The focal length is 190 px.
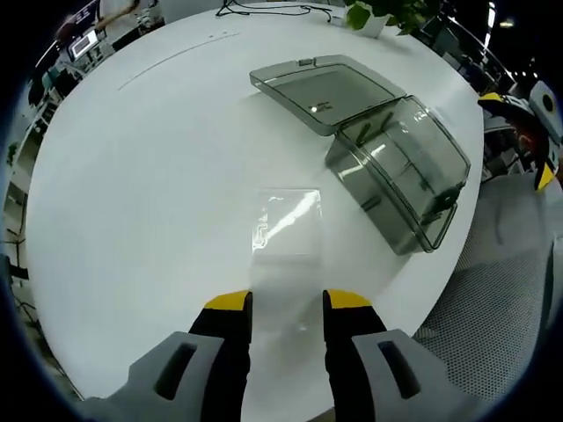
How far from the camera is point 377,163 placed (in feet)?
0.56

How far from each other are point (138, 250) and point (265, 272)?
11.3cm

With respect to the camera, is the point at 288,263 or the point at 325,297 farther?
the point at 288,263

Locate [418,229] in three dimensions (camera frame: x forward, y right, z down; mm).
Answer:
(102, 90, 13)

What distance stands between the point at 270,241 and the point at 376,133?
0.557 ft

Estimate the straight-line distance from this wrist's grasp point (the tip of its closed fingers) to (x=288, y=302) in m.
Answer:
0.01

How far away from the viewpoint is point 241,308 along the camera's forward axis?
83 mm

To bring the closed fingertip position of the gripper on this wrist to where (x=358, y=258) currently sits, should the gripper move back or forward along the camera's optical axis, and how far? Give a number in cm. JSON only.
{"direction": "forward", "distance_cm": 2.3}

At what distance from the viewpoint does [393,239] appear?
0.435 ft

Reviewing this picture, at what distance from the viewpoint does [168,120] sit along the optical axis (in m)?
0.16

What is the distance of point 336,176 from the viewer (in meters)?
0.16

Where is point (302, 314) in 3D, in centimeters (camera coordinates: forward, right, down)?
(12.1, 1.2, 7.7)

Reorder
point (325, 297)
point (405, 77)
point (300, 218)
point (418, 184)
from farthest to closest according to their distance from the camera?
1. point (405, 77)
2. point (418, 184)
3. point (300, 218)
4. point (325, 297)

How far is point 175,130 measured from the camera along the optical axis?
160 mm

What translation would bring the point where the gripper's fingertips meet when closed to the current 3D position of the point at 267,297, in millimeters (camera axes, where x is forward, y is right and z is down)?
(7, -16, 5)

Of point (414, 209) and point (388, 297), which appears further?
point (414, 209)

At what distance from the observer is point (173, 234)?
5.08 inches

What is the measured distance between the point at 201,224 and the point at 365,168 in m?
0.13

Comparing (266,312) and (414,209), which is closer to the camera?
(266,312)

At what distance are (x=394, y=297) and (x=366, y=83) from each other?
0.819ft

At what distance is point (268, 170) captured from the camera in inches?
6.07

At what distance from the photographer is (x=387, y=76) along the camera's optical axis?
250 mm

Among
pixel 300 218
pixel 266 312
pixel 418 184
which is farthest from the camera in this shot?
pixel 418 184

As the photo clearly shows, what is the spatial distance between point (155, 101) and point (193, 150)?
13.3cm

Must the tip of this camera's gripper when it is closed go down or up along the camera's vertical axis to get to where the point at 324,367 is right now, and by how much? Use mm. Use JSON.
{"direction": "down", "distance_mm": 68}

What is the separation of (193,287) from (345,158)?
15.1cm

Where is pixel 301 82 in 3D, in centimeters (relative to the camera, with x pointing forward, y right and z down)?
(16.7, 1.7, -14.0)
